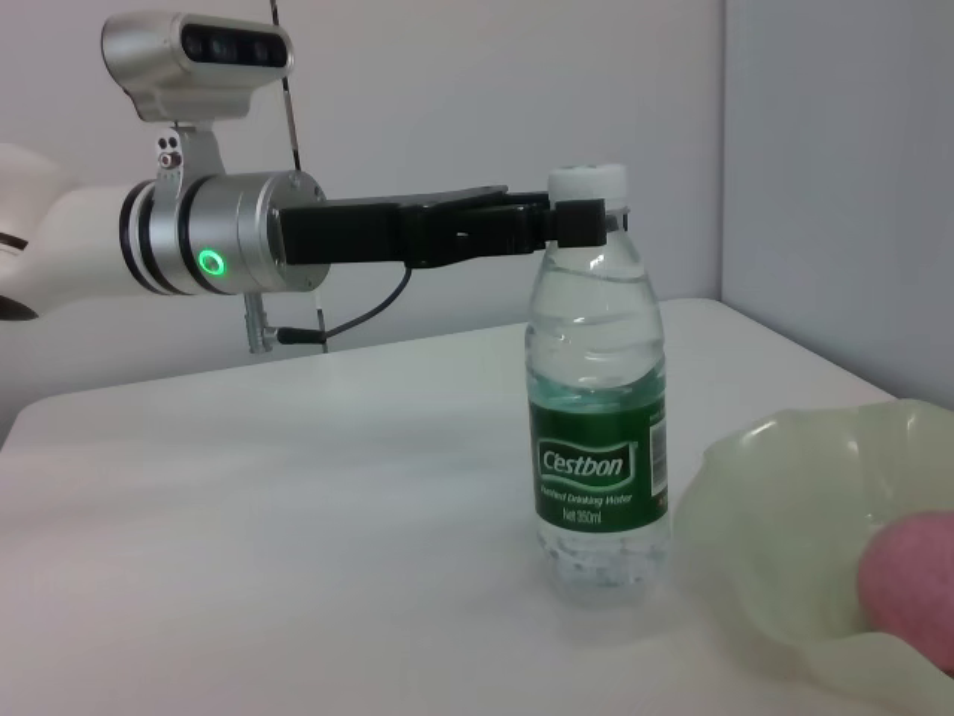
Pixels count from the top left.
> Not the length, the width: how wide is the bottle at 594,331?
I'd say 5.5 centimetres.
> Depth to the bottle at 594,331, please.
Maybe 34.7 centimetres.
